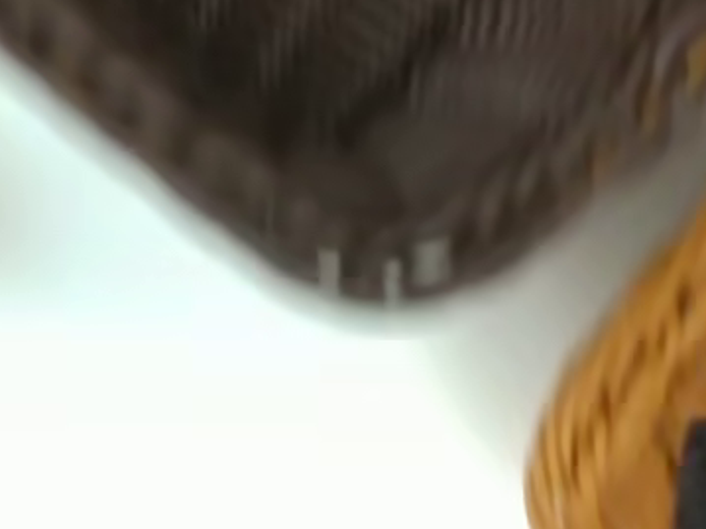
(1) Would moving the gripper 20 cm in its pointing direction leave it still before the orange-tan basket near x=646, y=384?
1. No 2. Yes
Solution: 1.
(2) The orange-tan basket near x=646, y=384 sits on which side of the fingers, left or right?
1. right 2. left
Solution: 1.
